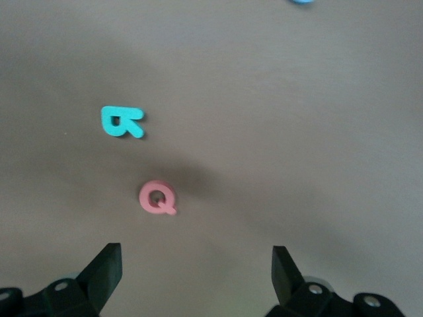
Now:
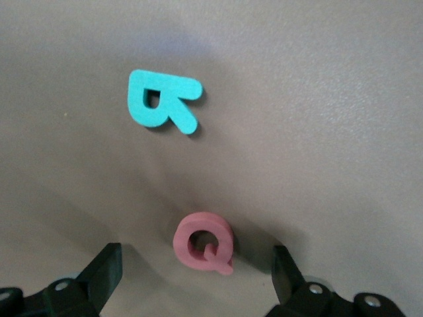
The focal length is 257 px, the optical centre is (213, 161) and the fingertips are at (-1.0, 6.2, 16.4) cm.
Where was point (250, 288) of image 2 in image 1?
[189, 220]
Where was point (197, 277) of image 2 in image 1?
[156, 217]
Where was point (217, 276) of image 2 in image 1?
[167, 215]
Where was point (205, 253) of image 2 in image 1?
[159, 203]
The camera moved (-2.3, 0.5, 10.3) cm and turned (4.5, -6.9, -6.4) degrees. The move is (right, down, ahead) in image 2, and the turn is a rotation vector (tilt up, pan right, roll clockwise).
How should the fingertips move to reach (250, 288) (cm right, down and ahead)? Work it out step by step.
Match in image 1: (189, 220)
Lens distortion: small
Corrected for the turn = (189, 220) rotated by (-4.5, 6.9, 6.4) degrees = (212, 240)
Disparity in y = 240 − 288 = -48 px
Pixels from centre = 240 − 161 = 79 px
Depth = (focal length × move down − pixels from centre × move ahead) / disparity = (257 × 0.5 − 79 × 10.3) / (-48) = (128.5 − 813.7) / (-48) = -685.2 / (-48) = 14.3 cm
Right of the camera = (x − centre x) × depth / focal length = (250 − 213) × 14.3 / 257 = 2.1 cm
Down from the camera = (y − centre y) × depth / focal length = (288 − 161) × 14.3 / 257 = 7.1 cm
Offset = (right, down, depth) − fingertips = (2.1, 7.1, 14.3) − (-1.0, 6.2, 16.4) = (3.1, 0.9, -2.1) cm
Is that point where the fingertips would close? maybe
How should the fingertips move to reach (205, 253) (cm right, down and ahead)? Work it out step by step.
Match in image 1: (159, 203)
Lens distortion: small
Corrected for the turn = (159, 203) rotated by (-4.5, 6.9, 6.4) degrees = (185, 218)
Disparity in y = 218 − 253 = -35 px
Pixels from centre = 218 − 161 = 57 px
Depth = (focal length × move down − pixels from centre × move ahead) / disparity = (257 × 0.5 − 57 × 10.3) / (-35) = (128.5 − 587.1) / (-35) = -458.6 / (-35) = 13.1 cm
Right of the camera = (x − centre x) × depth / focal length = (205 − 213) × 13.1 / 257 = -0.4 cm
Down from the camera = (y − centre y) × depth / focal length = (253 − 161) × 13.1 / 257 = 4.7 cm
Offset = (right, down, depth) − fingertips = (-0.4, 4.7, 13.1) − (-1.0, 6.2, 16.4) = (0.6, -1.5, -3.3) cm
Is that point where the fingertips would close? maybe
